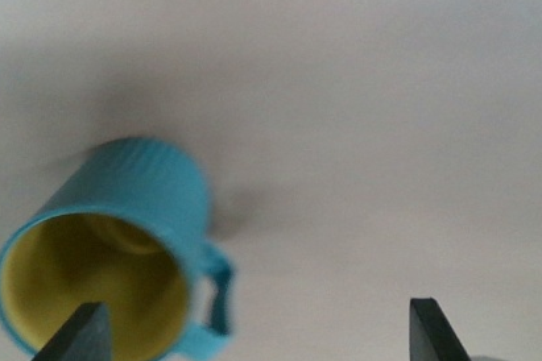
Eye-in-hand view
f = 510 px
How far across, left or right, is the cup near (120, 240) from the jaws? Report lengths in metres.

0.091 m left, roughly.

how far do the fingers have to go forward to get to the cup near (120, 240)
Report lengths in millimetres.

136 mm or so.

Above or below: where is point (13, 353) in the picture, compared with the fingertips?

In the picture, point (13, 353) is below the fingertips.

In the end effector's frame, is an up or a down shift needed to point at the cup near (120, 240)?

Go down.

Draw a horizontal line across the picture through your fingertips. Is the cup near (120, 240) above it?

Yes.

